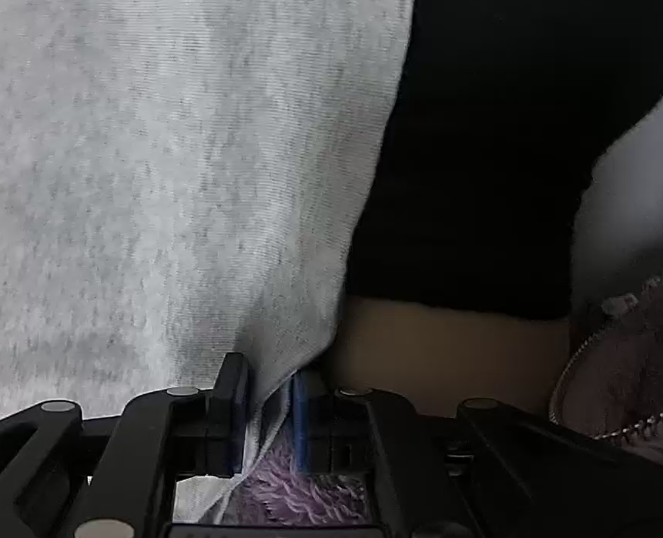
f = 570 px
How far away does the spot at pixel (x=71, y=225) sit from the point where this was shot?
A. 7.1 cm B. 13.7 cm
B
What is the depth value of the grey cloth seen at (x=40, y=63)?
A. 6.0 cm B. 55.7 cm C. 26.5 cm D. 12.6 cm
D
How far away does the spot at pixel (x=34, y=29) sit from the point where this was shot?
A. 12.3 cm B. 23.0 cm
A
